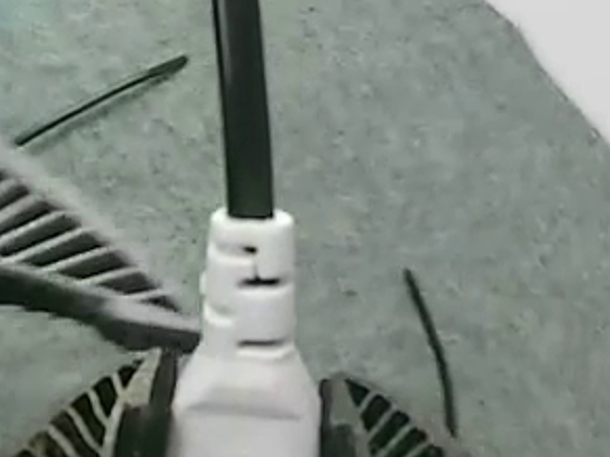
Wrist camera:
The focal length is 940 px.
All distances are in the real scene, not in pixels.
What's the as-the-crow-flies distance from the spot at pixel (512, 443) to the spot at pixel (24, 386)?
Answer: 219 millimeters.
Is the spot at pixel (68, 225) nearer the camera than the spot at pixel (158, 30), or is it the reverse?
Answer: The spot at pixel (68, 225).
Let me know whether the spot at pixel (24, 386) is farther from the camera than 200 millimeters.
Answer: Yes.
